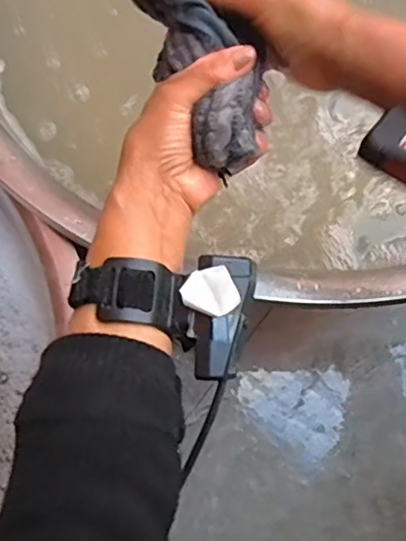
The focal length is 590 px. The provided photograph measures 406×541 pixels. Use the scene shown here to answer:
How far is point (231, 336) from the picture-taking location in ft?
1.073

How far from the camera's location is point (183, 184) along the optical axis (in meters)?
0.350

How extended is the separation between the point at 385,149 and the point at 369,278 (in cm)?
15.3

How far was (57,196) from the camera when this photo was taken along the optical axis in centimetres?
47.8

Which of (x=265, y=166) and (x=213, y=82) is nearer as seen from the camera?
(x=213, y=82)

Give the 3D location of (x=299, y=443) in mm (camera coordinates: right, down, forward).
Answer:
(98, 175, 600)

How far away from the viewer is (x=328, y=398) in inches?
24.04

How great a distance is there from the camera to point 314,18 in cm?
32.7

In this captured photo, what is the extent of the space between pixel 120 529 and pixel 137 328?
0.096m

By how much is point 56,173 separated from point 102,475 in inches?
12.90

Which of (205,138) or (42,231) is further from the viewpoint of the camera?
(42,231)

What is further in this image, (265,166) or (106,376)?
(265,166)

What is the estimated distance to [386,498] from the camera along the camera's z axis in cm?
58.8

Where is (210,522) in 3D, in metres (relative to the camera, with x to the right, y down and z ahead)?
(0.007, 0.243, 0.578)

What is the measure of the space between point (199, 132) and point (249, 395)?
344 mm

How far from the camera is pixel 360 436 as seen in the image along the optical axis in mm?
602

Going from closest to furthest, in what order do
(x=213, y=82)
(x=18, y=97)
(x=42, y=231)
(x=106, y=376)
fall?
(x=106, y=376)
(x=213, y=82)
(x=42, y=231)
(x=18, y=97)

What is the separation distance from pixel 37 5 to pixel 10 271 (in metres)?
0.268

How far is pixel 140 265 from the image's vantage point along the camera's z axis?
0.320 meters

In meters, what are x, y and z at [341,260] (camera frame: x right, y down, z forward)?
(0.118, -0.009, 0.501)

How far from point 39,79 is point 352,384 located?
0.434m

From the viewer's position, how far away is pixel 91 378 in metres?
0.288

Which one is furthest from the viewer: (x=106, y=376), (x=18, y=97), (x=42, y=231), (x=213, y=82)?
(x=18, y=97)
